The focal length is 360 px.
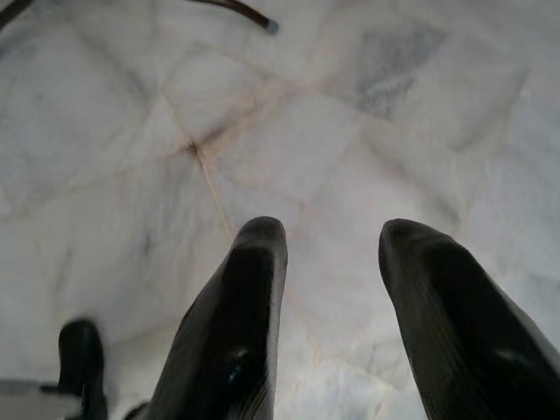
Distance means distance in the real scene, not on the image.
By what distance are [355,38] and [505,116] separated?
0.37 m

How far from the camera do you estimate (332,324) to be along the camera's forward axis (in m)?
0.65

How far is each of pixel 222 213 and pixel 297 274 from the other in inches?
7.47

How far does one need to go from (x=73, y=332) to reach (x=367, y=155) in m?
0.65

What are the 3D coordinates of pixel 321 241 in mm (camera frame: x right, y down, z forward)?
(81, 65, 683)

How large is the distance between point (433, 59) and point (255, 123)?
0.43 meters

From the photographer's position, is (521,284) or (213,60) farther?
(213,60)

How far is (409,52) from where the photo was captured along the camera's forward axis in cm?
78.1

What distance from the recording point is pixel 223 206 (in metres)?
0.70

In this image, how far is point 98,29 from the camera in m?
0.85

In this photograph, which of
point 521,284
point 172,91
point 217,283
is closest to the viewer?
point 217,283

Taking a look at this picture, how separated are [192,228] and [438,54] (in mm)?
664

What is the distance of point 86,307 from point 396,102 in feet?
2.44

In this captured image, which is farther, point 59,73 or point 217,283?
point 59,73

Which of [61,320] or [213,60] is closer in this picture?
[61,320]

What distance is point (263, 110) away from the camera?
2.422 ft

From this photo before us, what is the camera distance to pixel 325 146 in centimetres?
71.8

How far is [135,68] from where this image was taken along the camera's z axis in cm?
80.1

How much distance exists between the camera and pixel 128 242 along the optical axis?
0.69 m

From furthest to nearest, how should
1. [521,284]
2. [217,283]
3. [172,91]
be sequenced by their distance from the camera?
[172,91]
[521,284]
[217,283]

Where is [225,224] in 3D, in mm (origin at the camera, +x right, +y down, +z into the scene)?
(-106, 32, 695)

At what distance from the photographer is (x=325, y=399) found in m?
0.63

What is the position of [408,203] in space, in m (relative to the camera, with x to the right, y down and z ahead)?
(0.252, -0.009, 0.689)
